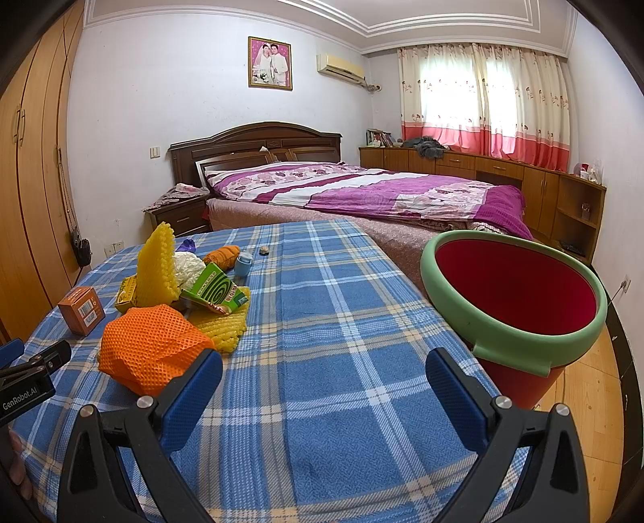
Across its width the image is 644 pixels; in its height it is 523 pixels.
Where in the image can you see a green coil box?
(215, 289)

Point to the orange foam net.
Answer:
(151, 354)

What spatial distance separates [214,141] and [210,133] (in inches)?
4.08

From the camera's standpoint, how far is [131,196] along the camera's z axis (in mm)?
1427

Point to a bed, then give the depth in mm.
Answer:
[362,192], 939 mm

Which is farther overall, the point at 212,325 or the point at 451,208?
the point at 451,208

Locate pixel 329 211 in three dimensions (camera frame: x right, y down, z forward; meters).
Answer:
(0.027, -0.276, 0.975)

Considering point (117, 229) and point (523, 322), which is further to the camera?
point (117, 229)

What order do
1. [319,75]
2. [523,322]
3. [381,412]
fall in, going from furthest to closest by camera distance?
[319,75] → [523,322] → [381,412]

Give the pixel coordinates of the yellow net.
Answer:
(157, 265)

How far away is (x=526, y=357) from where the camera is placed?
13.7 cm

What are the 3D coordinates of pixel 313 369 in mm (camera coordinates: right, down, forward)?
(-7, 62, 163)

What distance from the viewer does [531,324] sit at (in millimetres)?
286

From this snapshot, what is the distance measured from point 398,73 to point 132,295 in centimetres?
405.6

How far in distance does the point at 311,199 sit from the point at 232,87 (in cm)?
176.6

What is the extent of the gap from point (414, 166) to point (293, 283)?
3179 millimetres

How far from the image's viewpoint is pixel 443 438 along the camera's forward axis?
0.106 m

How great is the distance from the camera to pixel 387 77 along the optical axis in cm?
270.1

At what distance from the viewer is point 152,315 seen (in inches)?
5.99

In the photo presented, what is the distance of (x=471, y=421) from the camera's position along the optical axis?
0.062 m

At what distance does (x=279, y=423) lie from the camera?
4.93 inches
